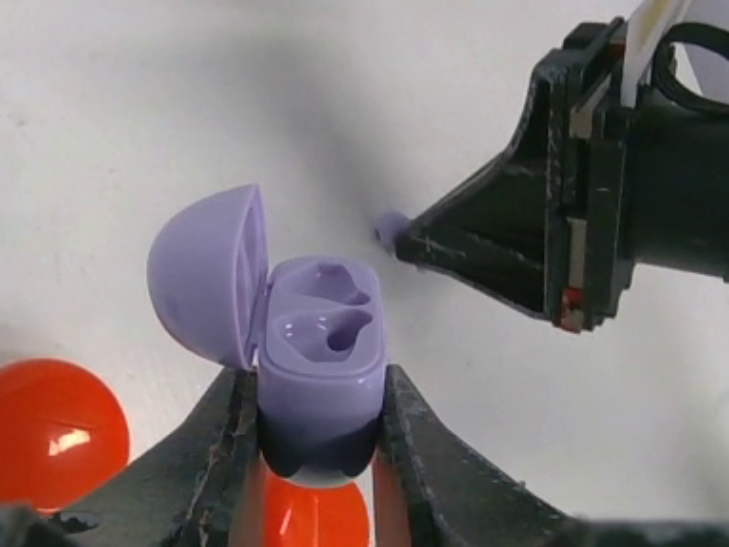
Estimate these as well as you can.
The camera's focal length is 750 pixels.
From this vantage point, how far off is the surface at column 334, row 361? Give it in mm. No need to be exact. 113 mm
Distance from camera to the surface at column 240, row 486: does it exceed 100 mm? no
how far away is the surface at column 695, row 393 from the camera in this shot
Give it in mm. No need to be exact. 529 mm
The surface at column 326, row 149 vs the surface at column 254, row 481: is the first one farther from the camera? yes
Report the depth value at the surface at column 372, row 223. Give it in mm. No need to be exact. 342 mm
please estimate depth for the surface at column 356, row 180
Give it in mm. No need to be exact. 343 mm
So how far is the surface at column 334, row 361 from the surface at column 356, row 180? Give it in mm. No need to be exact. 236 mm
